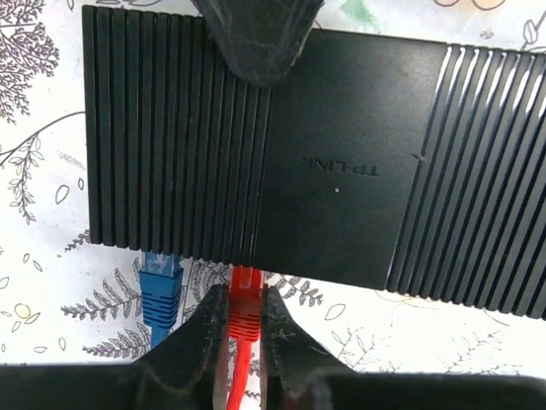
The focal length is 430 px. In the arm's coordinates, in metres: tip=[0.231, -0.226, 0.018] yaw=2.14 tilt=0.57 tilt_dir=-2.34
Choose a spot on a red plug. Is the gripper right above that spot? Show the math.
Red plug: pixel (245, 296)
Going straight down, the gripper lands at: (243, 295)
Offset right in the picture ≈ 0.002 m
Offset up in the picture ≈ 0.003 m
Picture right, in the arm's axes = (cos(yaw), sin(yaw)) = (cos(2.14), sin(2.14)) = (-0.539, 0.842)
Picture up, in the arm's axes = (-sin(yaw), cos(yaw)) = (-0.842, -0.539)
Move = offset right · picture right + offset up · picture up = 0.002 · (-0.539, 0.842) + 0.003 · (-0.842, -0.539) = (-0.004, 0.000) m
Goal = tip + move = (0.231, -0.226) + (-0.004, 0.000) = (0.227, -0.226) m
Length of the move = √((-0.004)² + 0.000²) = 0.004 m
Lined up (within 0.02 m)? 0.004 < 0.02, so yes
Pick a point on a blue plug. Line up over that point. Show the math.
Blue plug: pixel (161, 287)
Going straight down, the gripper lands at: (243, 295)
Offset right in the picture ≈ -0.028 m
Offset up in the picture ≈ 0.003 m
Picture right, in the arm's axes = (cos(yaw), sin(yaw)) = (cos(2.14), sin(2.14)) = (-0.539, 0.842)
Picture up, in the arm's axes = (-sin(yaw), cos(yaw)) = (-0.842, -0.539)
Move = offset right · picture right + offset up · picture up = -0.028 · (-0.539, 0.842) + 0.003 · (-0.842, -0.539) = (0.013, -0.025) m
Goal = tip + move = (0.231, -0.226) + (0.013, -0.025) = (0.244, -0.251) m
Length of the move = √(0.013² + (-0.025)²) = 0.028 m
Lined up already (within 0.02 m)? 0.028 ≥ 0.02, so no
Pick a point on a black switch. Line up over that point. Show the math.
Black switch: pixel (343, 178)
Going straight down, the gripper lands at: (243, 295)
Offset right in the picture ≈ 0.030 m
Offset up in the picture ≈ 0.045 m
Picture right, in the arm's axes = (cos(yaw), sin(yaw)) = (cos(2.14), sin(2.14)) = (-0.539, 0.842)
Picture up, in the arm's axes = (-sin(yaw), cos(yaw)) = (-0.842, -0.539)
Move = offset right · picture right + offset up · picture up = 0.030 · (-0.539, 0.842) + 0.045 · (-0.842, -0.539) = (-0.054, 0.001) m
Goal = tip + move = (0.231, -0.226) + (-0.054, 0.001) = (0.177, -0.225) m
Length of the move = √((-0.054)² + 0.001²) = 0.054 m
Lined up already (within 0.02 m)? 0.054 ≥ 0.02, so no
